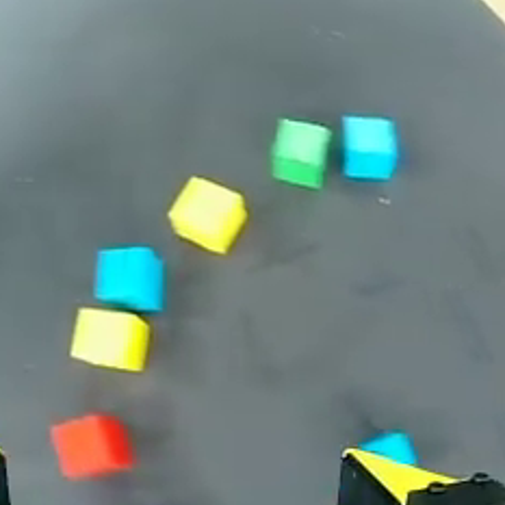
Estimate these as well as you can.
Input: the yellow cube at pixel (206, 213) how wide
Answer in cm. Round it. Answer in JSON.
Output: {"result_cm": 4}
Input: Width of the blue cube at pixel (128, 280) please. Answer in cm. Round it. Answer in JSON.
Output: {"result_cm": 4}
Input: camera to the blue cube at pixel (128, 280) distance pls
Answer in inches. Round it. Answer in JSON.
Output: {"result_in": 10}
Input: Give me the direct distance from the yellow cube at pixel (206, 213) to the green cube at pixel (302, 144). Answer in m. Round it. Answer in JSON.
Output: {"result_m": 0.08}
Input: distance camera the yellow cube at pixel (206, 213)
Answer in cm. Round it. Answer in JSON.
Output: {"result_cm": 27}
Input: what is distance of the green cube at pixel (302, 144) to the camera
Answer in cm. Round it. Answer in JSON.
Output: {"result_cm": 27}
